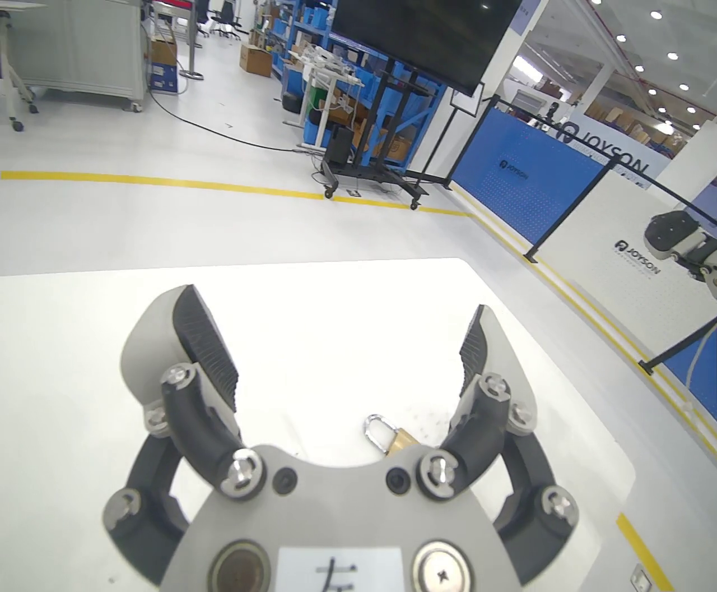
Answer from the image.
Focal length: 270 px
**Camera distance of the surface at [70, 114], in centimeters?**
185 cm

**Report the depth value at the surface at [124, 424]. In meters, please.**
0.25 m

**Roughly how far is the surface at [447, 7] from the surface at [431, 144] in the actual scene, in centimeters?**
150 cm

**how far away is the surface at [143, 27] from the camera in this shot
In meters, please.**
1.97 m

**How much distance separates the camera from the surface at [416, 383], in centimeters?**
41 cm

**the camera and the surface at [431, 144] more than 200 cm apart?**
yes

